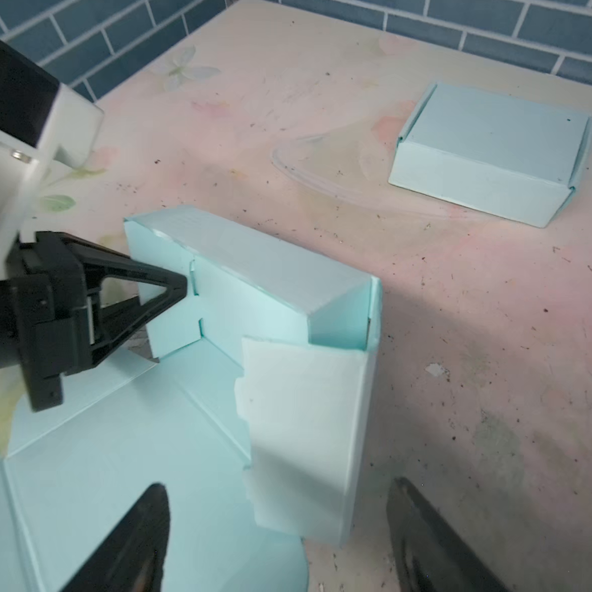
(1) Is less or more of the finished light blue box at (492, 154) found on the photo's right half than on its left half?
Solution: more
(2) Which side should I shove the finished light blue box at (492, 154) from, left or right, so it slides out of the frame across the closer side edge?
Solution: left
